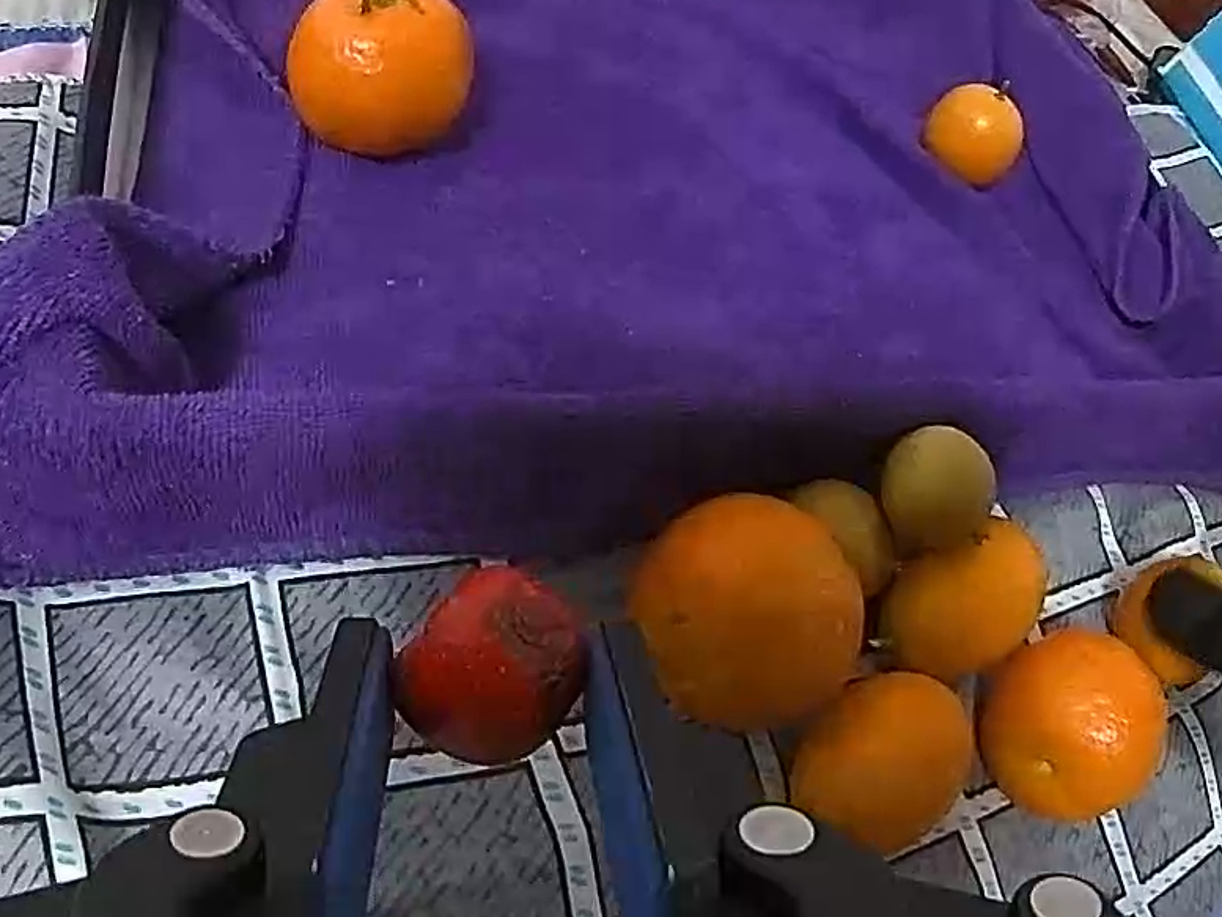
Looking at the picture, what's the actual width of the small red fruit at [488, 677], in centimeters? 2.0
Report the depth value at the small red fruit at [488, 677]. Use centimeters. 10.7
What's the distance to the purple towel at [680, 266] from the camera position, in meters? 0.225
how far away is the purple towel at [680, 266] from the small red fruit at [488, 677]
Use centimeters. 14.2
